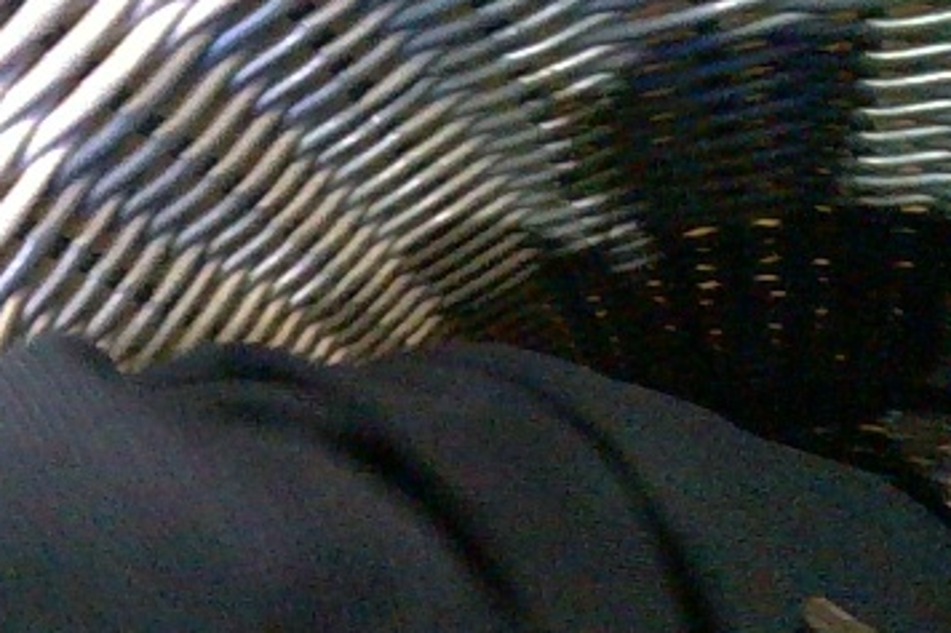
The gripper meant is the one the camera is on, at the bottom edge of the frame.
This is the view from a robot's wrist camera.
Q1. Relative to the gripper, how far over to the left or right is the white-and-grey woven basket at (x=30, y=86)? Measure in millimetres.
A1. Left: 62 millimetres

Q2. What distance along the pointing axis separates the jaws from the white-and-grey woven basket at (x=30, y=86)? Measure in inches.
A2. 4.2 inches

